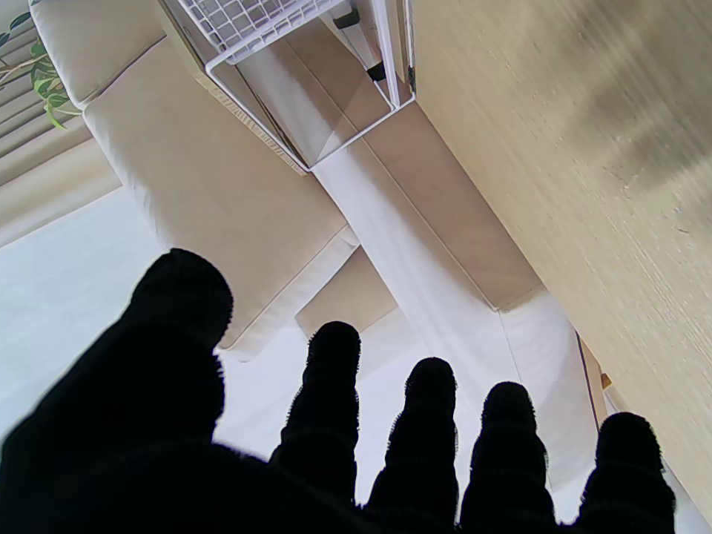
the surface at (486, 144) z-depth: 31.1 cm
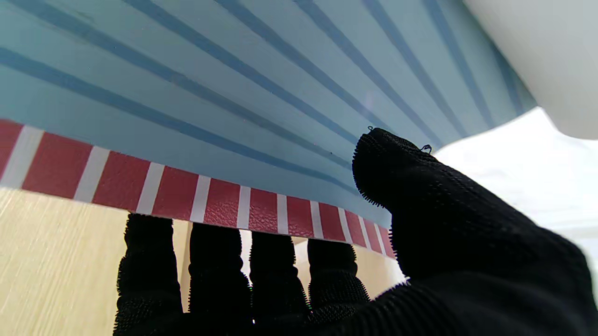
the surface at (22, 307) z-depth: 19.1 cm
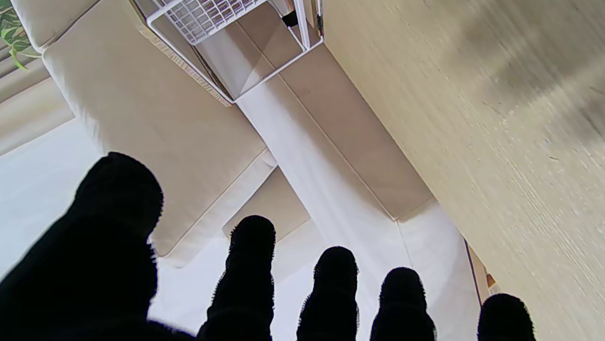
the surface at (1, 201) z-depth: 53.9 cm
